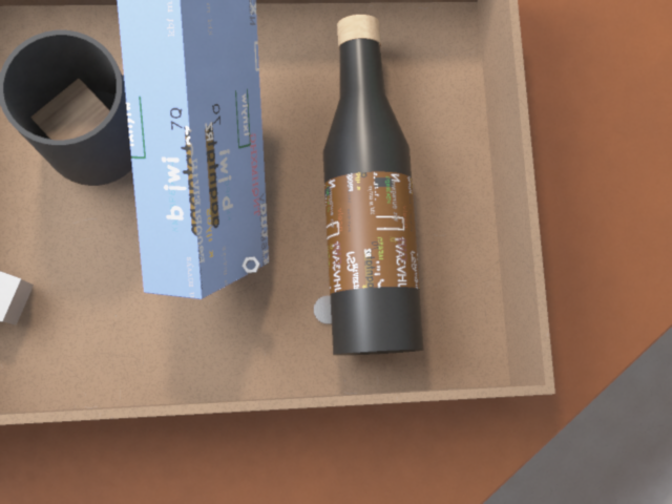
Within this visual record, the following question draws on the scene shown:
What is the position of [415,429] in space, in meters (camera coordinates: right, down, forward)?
(0.055, 0.123, 0.554)

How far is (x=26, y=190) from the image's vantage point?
556 millimetres

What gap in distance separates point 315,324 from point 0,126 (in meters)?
0.262

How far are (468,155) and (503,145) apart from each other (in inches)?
1.44

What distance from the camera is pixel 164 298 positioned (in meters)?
0.552

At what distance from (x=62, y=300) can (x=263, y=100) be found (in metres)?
0.200

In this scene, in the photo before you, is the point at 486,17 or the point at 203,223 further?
the point at 486,17

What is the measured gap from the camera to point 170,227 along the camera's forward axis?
0.466 meters

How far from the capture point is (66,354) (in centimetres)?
54.0

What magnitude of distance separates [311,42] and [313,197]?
11.8cm

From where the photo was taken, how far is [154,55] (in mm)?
441

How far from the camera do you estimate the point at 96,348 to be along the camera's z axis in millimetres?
542

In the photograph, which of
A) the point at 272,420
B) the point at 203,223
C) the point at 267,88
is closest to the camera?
the point at 203,223

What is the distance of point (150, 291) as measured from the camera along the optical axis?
483mm

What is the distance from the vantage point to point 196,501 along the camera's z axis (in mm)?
534

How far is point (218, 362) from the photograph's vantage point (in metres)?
0.547

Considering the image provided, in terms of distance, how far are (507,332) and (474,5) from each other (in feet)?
0.816

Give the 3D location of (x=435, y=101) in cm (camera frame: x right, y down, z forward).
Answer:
(7.4, -11.2, 59.3)

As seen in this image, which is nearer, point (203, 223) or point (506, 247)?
point (203, 223)

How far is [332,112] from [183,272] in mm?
184

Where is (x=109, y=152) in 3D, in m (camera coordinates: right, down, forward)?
(-0.144, -0.063, 0.509)

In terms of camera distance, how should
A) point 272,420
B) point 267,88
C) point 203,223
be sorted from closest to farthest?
point 203,223 < point 272,420 < point 267,88
